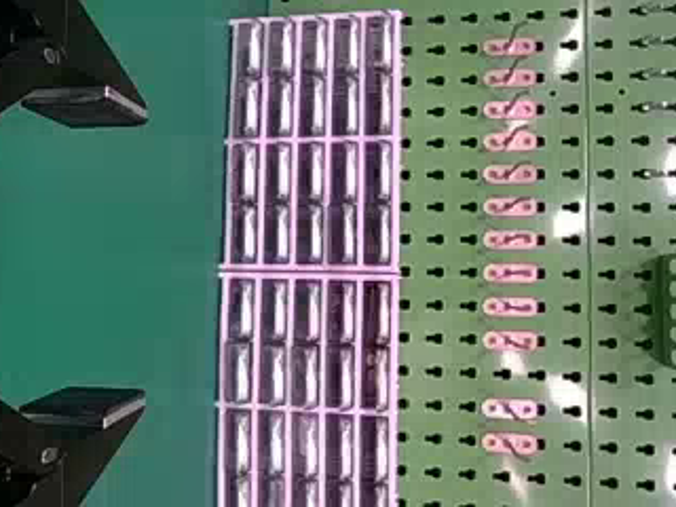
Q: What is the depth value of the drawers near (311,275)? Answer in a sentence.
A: Its depth is about 0.556 meters.
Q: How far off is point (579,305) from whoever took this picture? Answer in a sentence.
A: It's 0.654 meters away.
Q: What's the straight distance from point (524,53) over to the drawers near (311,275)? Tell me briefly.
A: ~0.478 meters
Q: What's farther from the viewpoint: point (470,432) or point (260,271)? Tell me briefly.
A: Looks like point (470,432).
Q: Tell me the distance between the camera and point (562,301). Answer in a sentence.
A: I'd say 0.655 meters.
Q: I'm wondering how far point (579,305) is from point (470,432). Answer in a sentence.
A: That's roughly 0.246 meters.
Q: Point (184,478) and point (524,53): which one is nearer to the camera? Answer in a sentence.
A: The nearer one is point (184,478).
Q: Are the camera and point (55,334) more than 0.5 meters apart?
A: no
